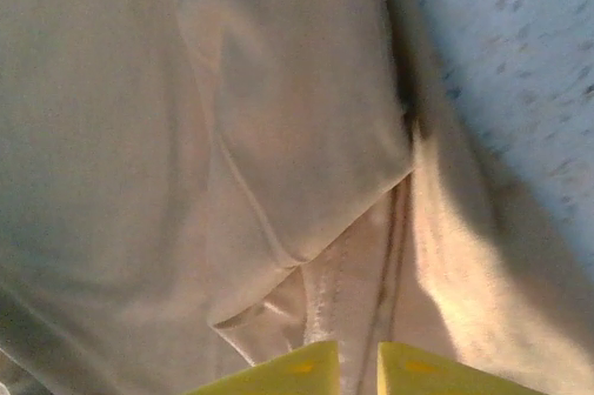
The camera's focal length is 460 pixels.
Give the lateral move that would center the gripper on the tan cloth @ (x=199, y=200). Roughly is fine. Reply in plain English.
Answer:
For the tan cloth @ (x=199, y=200): 6 centimetres left.
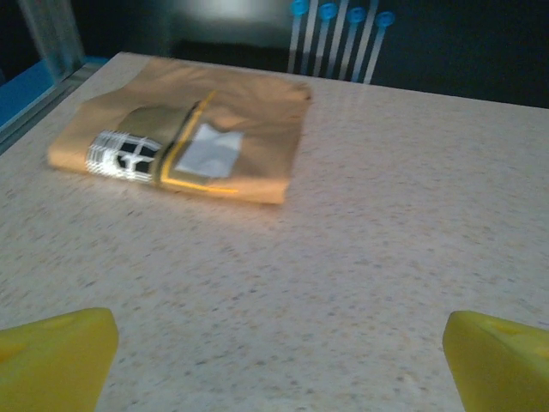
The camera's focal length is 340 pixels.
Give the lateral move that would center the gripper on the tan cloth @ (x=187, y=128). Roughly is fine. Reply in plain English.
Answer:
For the tan cloth @ (x=187, y=128): 8 centimetres left.
